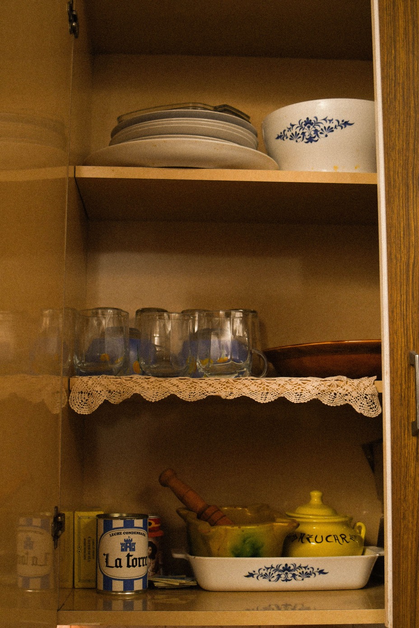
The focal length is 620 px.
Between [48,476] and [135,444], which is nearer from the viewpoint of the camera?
[48,476]

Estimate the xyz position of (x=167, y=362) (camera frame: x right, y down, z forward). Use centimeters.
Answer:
(-7, 8, 105)

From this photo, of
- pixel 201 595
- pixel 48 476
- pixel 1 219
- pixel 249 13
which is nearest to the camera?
pixel 1 219

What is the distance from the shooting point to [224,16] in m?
1.24

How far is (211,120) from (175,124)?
0.20 feet

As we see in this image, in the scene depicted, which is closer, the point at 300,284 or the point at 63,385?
the point at 63,385

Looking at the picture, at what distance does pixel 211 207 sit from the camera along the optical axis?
1.21 m

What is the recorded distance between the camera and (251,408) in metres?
1.27

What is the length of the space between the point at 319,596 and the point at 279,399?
39cm

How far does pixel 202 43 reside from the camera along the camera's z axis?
4.35 ft

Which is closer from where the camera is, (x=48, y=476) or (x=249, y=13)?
(x=48, y=476)

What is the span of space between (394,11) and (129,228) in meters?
0.64

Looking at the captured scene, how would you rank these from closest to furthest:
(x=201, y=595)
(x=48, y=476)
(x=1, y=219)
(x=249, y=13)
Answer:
(x=1, y=219), (x=48, y=476), (x=201, y=595), (x=249, y=13)

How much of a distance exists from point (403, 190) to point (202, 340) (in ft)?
1.32

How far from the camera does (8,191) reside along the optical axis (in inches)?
23.0

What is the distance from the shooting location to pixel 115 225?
1.31 m

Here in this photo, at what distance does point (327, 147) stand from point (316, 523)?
65cm

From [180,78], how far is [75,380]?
2.45 ft

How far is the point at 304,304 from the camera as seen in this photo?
130 centimetres

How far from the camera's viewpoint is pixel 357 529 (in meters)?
1.11

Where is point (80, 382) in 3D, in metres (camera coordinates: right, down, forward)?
(-0.21, 0.11, 0.98)

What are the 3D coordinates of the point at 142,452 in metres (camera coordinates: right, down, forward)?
(-0.13, 0.28, 1.24)

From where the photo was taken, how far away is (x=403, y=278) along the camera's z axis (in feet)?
3.11
